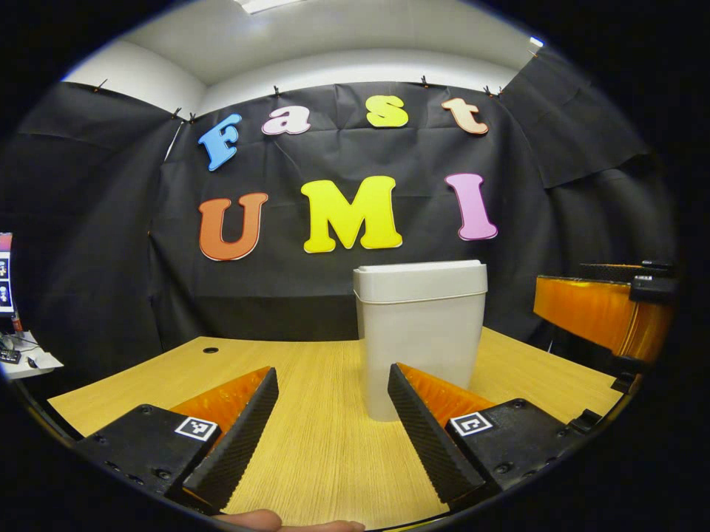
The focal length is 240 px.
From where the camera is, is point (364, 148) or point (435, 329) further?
point (364, 148)

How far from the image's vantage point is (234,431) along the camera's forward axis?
0.065m

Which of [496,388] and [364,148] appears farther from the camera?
[364,148]

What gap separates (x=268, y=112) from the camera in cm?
84.9

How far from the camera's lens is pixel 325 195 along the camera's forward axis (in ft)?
2.626

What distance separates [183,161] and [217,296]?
2.446ft

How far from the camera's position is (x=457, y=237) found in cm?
78.7

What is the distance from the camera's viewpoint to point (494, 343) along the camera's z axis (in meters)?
0.575

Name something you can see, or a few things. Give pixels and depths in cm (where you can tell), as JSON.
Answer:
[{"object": "white garbage bin", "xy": [418, 347], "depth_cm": 28.7}, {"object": "wooden desk", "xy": [314, 450]}]

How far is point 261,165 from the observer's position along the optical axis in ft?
2.709

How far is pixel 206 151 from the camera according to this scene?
816mm

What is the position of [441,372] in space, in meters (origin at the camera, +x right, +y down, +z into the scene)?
(0.126, 0.169, 0.289)

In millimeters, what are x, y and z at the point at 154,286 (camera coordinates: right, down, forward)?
(-800, 89, 690)

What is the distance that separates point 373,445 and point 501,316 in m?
0.744

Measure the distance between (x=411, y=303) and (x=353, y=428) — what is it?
241 mm

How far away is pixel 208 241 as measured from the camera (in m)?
0.768

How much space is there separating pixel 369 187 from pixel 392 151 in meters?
0.215

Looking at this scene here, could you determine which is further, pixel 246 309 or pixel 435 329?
pixel 246 309
